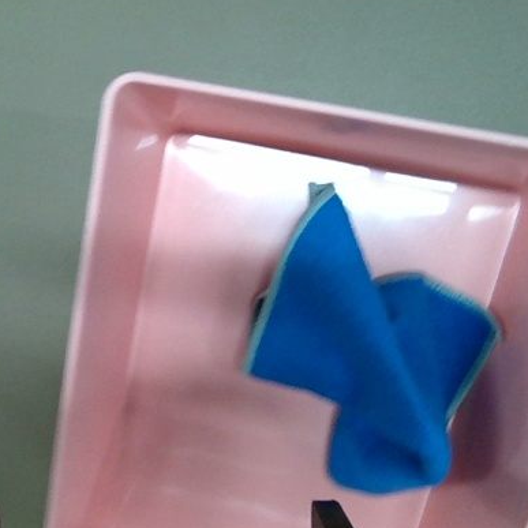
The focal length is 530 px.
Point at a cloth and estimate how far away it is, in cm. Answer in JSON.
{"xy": [369, 363], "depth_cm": 28.8}
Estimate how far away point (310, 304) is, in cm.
30.8
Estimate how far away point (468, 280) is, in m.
0.330
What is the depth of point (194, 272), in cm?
35.3
